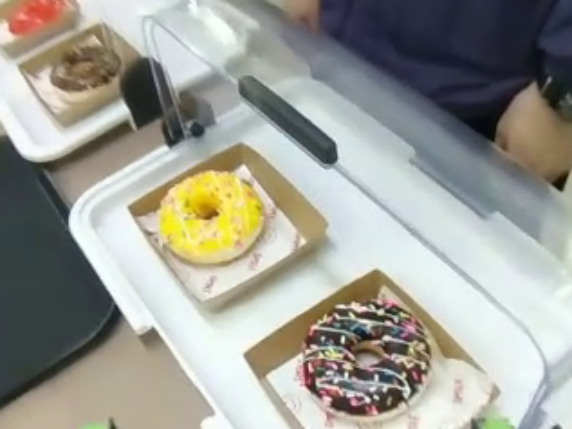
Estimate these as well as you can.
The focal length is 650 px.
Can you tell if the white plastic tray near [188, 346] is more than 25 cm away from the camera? Yes.
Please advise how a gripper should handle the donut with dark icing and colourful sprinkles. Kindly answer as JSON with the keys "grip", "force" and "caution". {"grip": "hold it gently by its sides", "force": "light", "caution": "avoid squashing it or smearing the icing"}
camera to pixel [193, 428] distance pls About 47 cm from the camera.
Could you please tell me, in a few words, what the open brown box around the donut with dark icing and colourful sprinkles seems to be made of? Thin brown cardboard
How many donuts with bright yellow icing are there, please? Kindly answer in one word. One
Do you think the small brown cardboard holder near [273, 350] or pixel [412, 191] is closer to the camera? Going with pixel [412, 191].
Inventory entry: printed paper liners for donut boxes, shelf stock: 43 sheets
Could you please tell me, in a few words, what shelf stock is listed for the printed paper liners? 43 sheets
